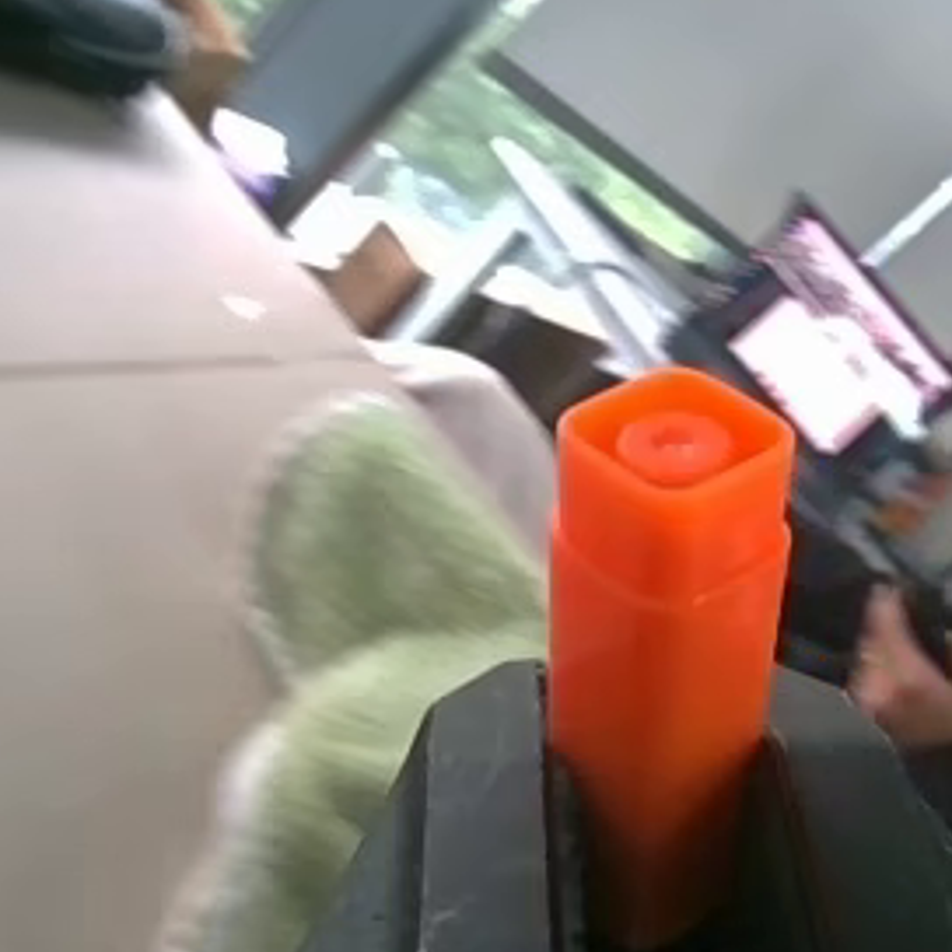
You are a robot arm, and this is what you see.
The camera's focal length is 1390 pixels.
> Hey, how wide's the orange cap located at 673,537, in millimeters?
12 millimeters.
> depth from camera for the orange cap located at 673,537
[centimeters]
7.0 centimeters.
